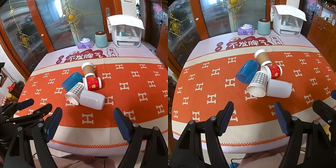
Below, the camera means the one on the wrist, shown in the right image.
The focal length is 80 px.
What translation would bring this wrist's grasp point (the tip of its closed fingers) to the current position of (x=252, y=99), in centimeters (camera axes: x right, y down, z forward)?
(-0.1, 3.3, 19.0)

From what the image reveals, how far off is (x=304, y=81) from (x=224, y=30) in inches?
33.16

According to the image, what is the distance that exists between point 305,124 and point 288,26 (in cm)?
73.9

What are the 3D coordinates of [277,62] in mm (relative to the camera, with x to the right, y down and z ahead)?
(146, -124, 424)

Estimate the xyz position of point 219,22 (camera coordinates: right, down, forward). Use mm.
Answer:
(-326, -601, 558)

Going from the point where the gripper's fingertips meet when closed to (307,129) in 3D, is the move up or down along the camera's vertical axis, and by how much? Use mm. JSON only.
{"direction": "down", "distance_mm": 19}

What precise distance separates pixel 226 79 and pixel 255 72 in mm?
148

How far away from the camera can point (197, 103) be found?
310 mm

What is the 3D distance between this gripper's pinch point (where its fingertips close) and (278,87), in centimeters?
17.9

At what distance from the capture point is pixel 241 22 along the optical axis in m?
0.622

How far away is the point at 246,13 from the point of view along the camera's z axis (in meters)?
0.546

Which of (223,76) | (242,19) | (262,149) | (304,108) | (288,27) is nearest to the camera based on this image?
(262,149)

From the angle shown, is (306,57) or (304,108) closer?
(304,108)

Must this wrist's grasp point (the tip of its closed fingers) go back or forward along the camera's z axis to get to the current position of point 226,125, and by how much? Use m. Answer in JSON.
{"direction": "back", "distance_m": 0.045}

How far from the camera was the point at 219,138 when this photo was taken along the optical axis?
0.240m

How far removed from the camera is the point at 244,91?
34.1cm

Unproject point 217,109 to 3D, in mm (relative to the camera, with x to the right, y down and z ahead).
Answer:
(-145, 106, 302)

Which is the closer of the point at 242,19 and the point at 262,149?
the point at 262,149

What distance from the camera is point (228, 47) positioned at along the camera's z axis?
516 millimetres

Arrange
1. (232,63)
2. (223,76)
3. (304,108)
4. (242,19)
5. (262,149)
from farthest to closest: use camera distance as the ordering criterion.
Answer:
1. (242,19)
2. (232,63)
3. (223,76)
4. (304,108)
5. (262,149)

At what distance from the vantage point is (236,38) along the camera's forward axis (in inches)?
22.71

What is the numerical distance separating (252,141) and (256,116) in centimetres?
10.2

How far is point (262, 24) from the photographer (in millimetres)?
508

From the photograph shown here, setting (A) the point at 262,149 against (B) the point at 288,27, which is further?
(B) the point at 288,27

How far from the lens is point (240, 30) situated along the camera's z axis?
0.571 m

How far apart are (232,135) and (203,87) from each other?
267mm

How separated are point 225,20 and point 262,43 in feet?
1.560
